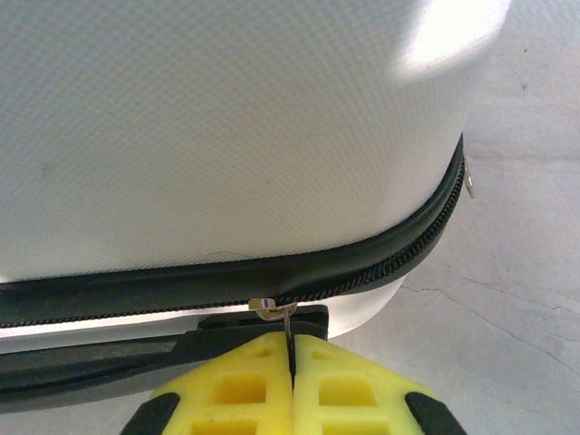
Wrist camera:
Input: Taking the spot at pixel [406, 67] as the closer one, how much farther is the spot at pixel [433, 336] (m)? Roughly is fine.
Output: 0.13 metres.
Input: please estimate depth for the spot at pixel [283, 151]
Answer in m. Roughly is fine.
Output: 0.07 metres.
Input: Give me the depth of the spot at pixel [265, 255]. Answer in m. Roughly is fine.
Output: 0.09 metres.
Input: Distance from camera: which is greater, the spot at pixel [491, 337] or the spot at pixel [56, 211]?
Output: The spot at pixel [491, 337].
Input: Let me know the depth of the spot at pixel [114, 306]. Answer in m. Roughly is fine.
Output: 0.09 metres.
